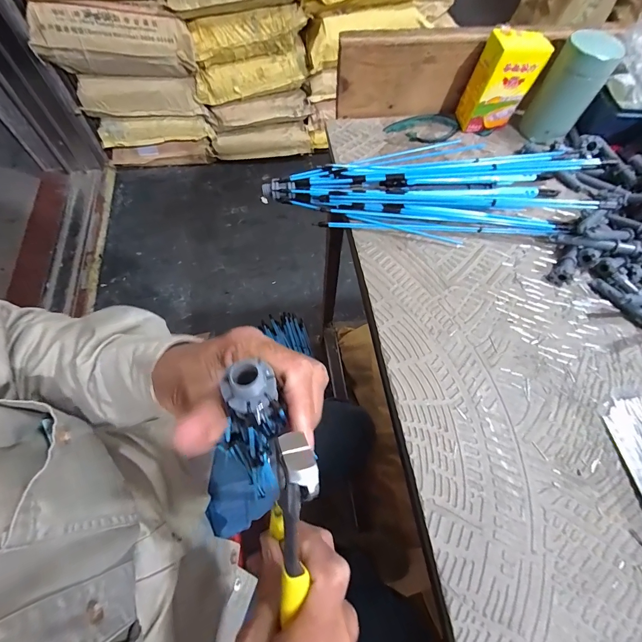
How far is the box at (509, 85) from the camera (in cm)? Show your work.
Edges: (527, 30), (480, 131)
Real size ≈ 14.7 cm
Size in pixels = √((527 − 480)² + (131 − 30)²) = 111 px
Focal length ≈ 340 px
Depth = focal length × real size ÷ size in pixels = 340 × 14.7 ÷ 111 = 45.0 cm
